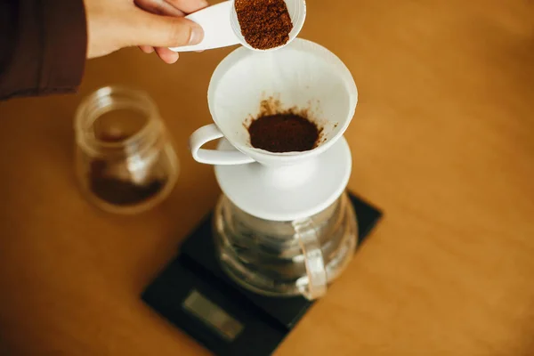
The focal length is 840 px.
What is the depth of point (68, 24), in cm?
62.9
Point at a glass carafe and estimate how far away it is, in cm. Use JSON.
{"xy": [285, 249], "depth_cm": 72.8}
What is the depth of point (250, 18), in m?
0.664
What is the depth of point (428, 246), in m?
0.772
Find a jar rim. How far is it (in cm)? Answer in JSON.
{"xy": [97, 104], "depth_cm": 83.7}
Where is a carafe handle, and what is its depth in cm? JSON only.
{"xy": [311, 259], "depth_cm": 66.1}
